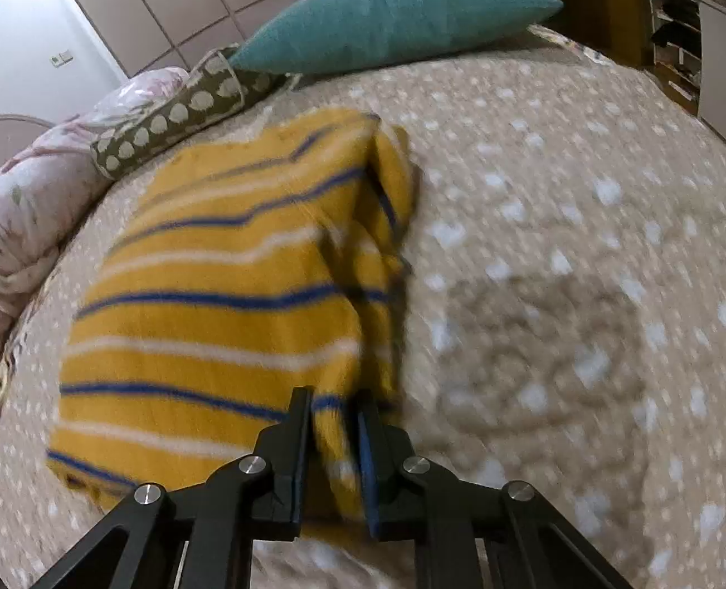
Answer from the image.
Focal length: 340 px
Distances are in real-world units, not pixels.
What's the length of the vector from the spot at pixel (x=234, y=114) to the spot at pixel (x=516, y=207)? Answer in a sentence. The actual distance between the spot at pixel (x=234, y=114) and the spot at pixel (x=516, y=207) is close to 50.1 cm.
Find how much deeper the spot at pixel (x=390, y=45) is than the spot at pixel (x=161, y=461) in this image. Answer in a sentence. The distance from the camera to the spot at pixel (x=390, y=45) exceeds that to the spot at pixel (x=161, y=461) by 25.8 cm.
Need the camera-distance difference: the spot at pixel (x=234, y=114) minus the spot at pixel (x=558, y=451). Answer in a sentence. The camera's distance to the spot at pixel (x=234, y=114) is greater than its distance to the spot at pixel (x=558, y=451) by 38.7 cm.
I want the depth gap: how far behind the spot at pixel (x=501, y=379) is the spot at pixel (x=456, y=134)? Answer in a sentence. The front-to-back separation from the spot at pixel (x=501, y=379) back to the spot at pixel (x=456, y=134) is 12.0 cm.
